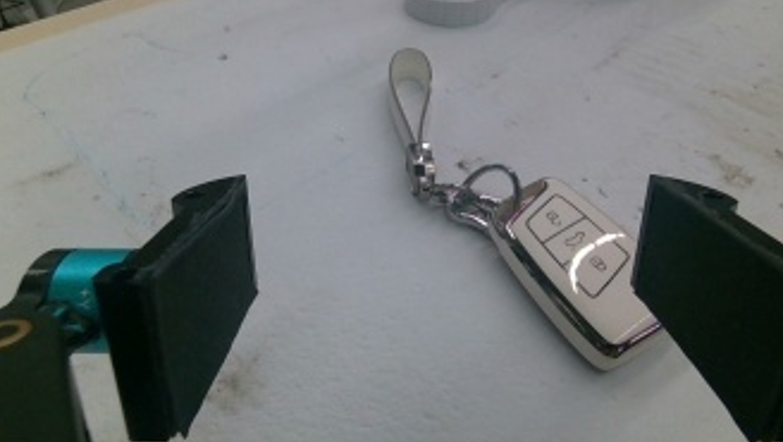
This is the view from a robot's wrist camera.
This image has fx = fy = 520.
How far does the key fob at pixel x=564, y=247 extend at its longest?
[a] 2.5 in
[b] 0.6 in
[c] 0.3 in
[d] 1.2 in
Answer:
[a]
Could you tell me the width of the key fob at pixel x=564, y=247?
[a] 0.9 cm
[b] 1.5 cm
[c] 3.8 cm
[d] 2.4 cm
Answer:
[c]
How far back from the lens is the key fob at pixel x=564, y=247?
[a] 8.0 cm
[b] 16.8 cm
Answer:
[b]
